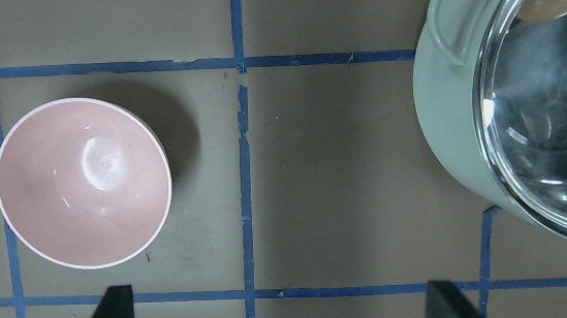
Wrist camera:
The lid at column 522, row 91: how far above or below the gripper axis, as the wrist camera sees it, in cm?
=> 5.7 up
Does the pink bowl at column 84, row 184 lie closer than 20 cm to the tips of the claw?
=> Nope.
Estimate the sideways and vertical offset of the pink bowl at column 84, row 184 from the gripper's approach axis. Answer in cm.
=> 16.4 left, then 3.4 down
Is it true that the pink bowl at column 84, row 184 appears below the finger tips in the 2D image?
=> Nope.
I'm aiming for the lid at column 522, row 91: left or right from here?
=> right
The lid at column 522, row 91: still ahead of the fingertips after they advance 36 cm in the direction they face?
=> Nope.
